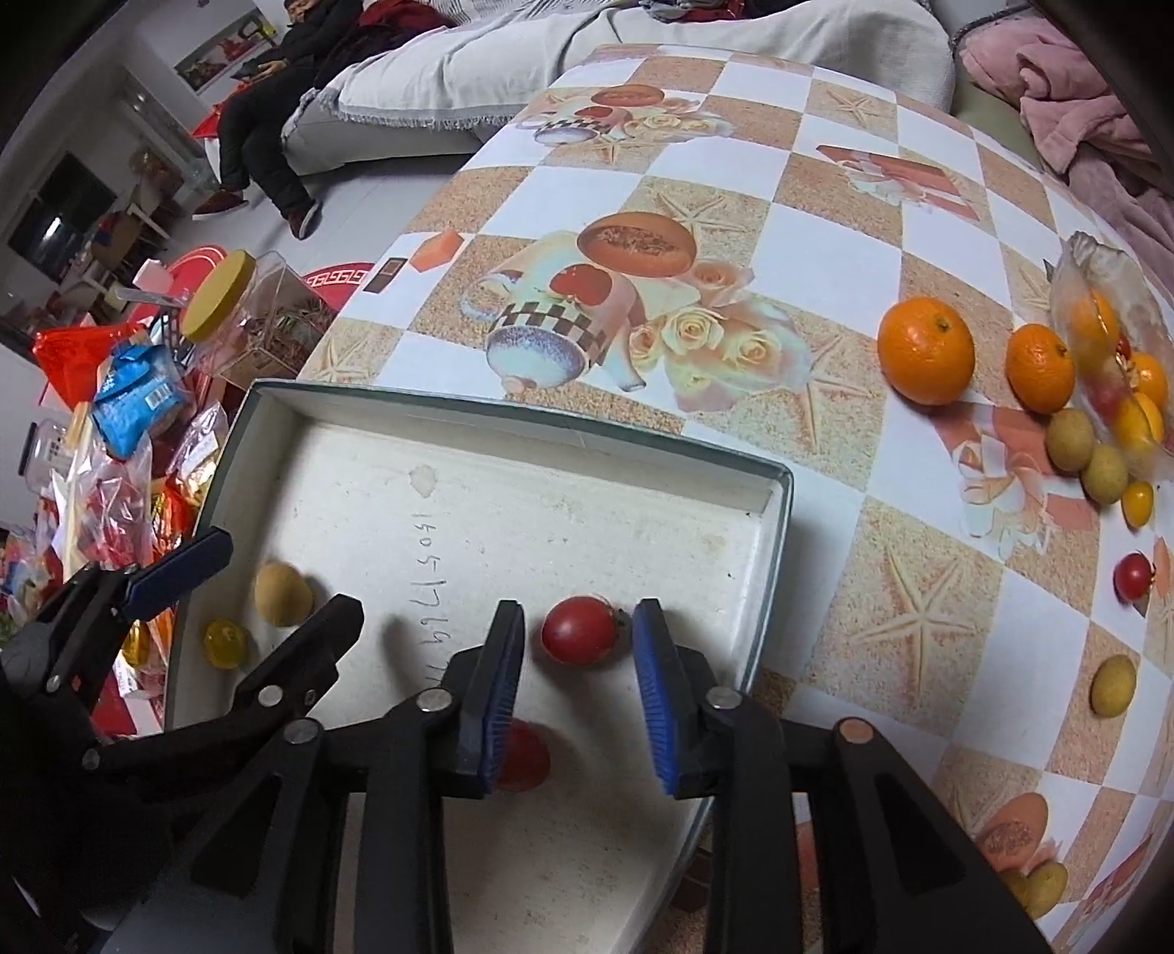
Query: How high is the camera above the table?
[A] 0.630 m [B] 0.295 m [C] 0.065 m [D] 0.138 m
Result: [D]
